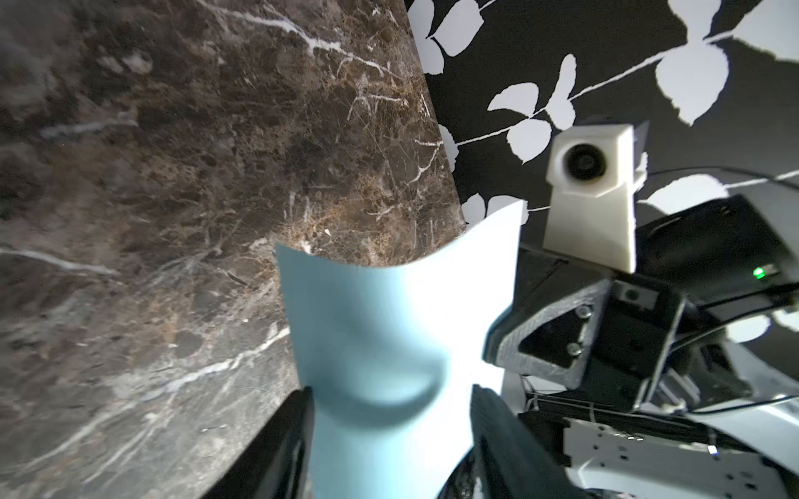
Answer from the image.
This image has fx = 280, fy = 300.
If you cut the photo in half but wanted to keep the marble seen at (209, 130), which half would you keep, left or right?
A: left
B: right

A

To approach the marble seen at (209, 130) from its side facing away from the gripper, should you come in from the right or left, in the camera's view?
A: right
B: left

B

